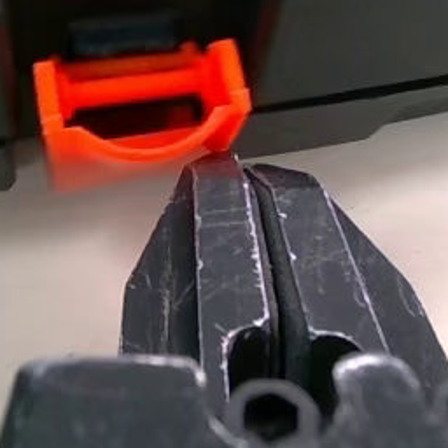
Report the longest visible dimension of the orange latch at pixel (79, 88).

2.8 cm

